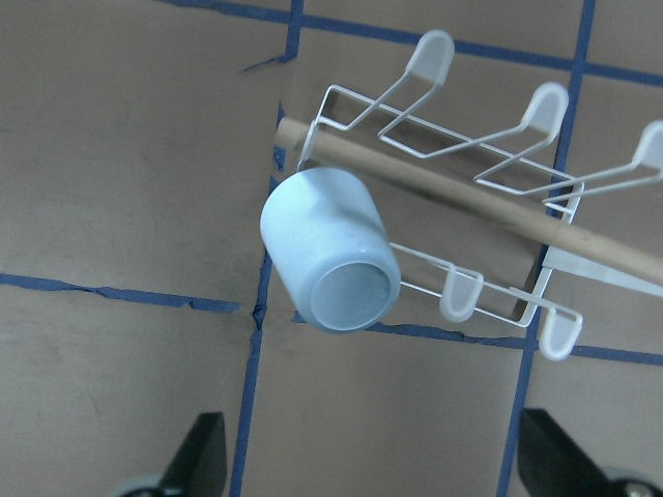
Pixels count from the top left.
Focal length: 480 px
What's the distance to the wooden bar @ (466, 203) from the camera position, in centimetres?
about 23.1cm
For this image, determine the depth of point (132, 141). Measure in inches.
about 15.2in
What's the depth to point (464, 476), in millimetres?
about 432mm
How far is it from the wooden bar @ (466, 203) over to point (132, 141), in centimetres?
about 28.2cm
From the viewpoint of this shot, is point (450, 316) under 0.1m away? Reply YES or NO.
NO
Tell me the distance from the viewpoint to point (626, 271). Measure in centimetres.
about 24.1cm
